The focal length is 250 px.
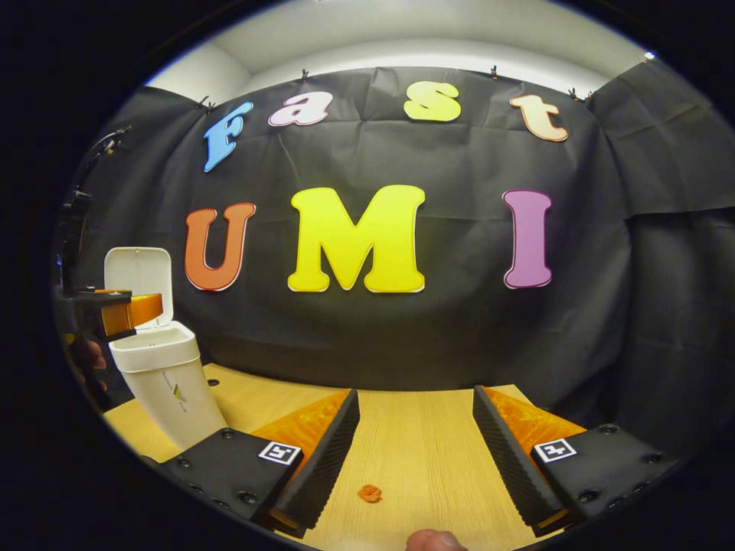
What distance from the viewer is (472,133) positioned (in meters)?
0.594

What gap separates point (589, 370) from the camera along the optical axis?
50.9cm

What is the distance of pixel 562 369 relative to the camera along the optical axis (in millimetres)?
531

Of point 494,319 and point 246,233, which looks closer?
point 494,319

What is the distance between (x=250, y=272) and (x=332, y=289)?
24.7cm

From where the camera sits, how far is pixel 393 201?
0.570 metres

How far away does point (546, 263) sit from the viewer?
0.530 m

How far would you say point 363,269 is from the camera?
581 mm

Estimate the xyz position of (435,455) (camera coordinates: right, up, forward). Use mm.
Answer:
(109, -404, 346)

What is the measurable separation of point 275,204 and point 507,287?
66.6 cm

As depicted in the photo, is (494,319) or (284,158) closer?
(494,319)

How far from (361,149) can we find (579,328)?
2.904 feet

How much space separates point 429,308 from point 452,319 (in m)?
0.069

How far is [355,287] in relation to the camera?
23.04 inches

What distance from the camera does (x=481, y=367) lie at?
23.15 inches

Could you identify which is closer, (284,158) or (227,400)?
(227,400)

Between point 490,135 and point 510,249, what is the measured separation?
0.436 metres

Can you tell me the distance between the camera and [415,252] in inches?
22.38

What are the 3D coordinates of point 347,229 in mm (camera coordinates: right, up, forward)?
(-49, 123, 582)

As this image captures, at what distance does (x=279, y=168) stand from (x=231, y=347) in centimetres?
61.9

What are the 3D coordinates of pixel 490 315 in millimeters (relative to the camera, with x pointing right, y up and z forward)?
(307, -116, 557)
